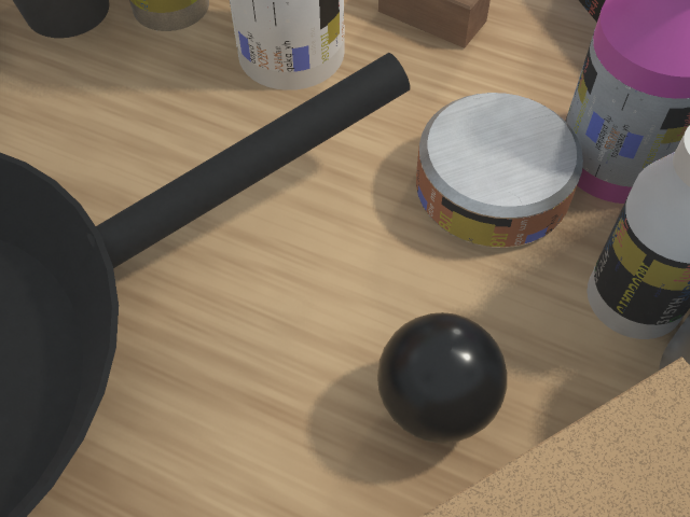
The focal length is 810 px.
The ball at (442, 377) and the can at (497, 169): which one is nearer to the camera? Tell me briefly.
Closer: the ball
Please tell me whether the point at (490, 453) or the point at (128, 194) is farther from the camera. Tell me briefly.
The point at (128, 194) is deeper.
How far away does the point at (553, 400) sit from the point where this was shot? No need to be exact. Tell me briefly.
Its depth is about 15 inches.
Estimate depth: the point at (484, 396). No need to be exact. Tell me briefly.
About 13 inches from the camera.
Distance of the point at (143, 243) from camera < 33 inches? Yes or no?
Yes.
In this image, which is closer: the point at (681, 492) or the point at (327, 364)? Tell me briefly.
The point at (681, 492), by the look of it.
